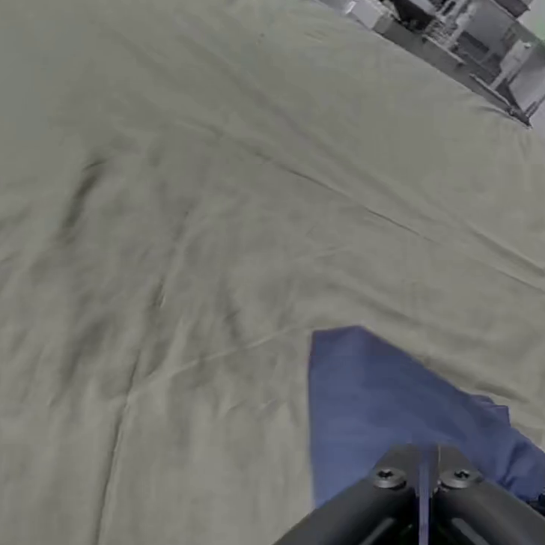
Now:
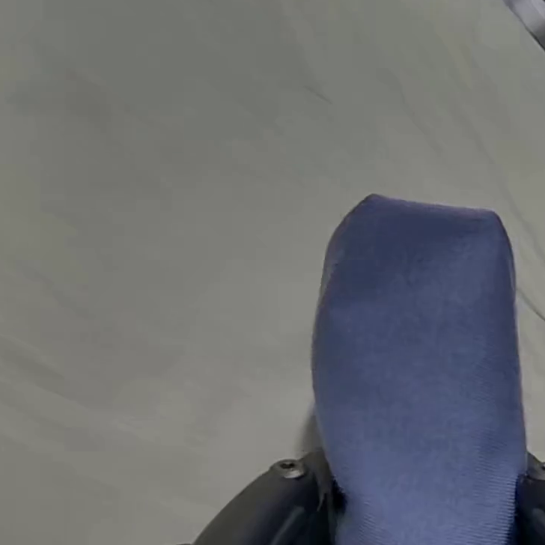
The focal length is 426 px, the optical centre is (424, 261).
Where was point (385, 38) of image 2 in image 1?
[126, 8]
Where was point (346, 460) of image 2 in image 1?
moved
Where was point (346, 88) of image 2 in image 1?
[77, 41]
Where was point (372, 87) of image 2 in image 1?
[103, 37]
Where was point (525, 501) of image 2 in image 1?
on the gripper
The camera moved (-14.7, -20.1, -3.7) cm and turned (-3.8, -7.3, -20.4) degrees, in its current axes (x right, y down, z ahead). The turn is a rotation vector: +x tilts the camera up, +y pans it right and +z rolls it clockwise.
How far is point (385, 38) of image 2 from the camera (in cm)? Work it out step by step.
Same point in image 1: (126, 8)
Lens distortion: too large to triangulate
Depth by eye ≈ 44.4 cm
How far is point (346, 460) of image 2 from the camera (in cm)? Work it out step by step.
Same point in image 1: it moved, so can't triangulate
Depth by eye ≈ 8.9 cm
